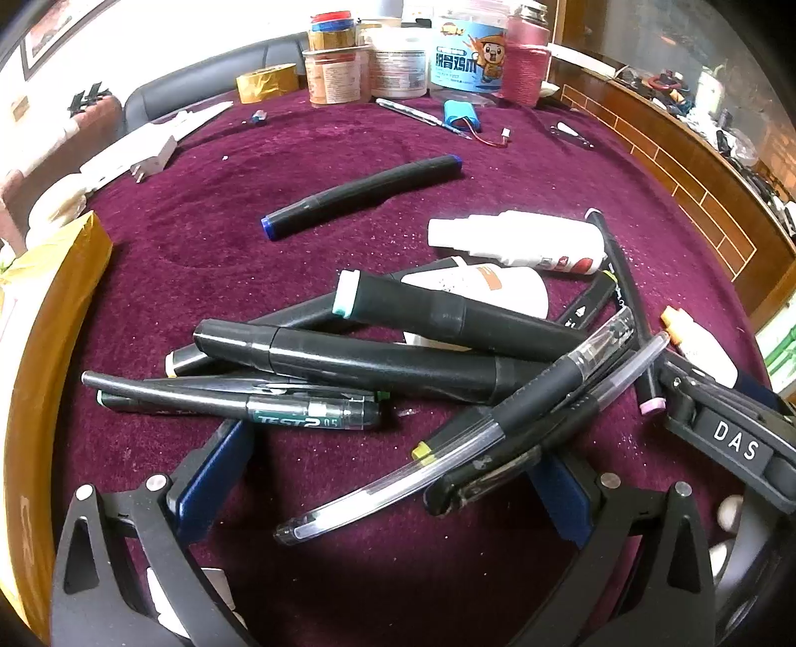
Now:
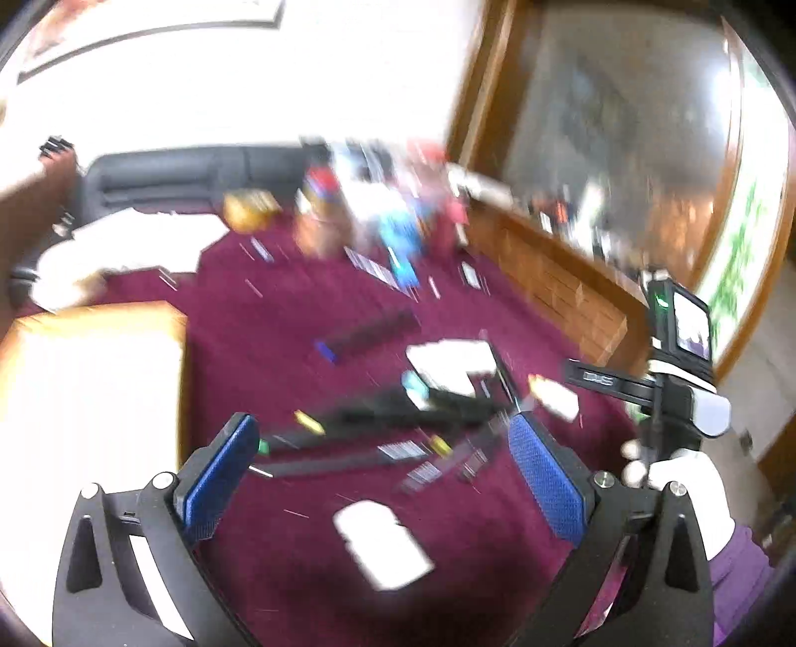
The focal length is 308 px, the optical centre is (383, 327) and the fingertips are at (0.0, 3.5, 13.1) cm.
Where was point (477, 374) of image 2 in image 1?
[561, 264]
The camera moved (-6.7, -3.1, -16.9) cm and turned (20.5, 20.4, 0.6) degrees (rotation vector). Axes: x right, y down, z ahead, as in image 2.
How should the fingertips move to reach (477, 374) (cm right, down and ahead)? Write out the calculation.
Same point in image 1: (561, 264)
Lens distortion: too large to triangulate
Depth by eye ≈ 34.3 cm
Right of the camera ≈ 11.0 cm
Down from the camera ≈ 5.5 cm
Offset = (right, down, depth) - fingertips = (11.0, 5.5, 34.3) - (0.0, 3.5, 13.1) = (11.0, 2.0, 21.2) cm
Would closing now pinch that exact spot? no
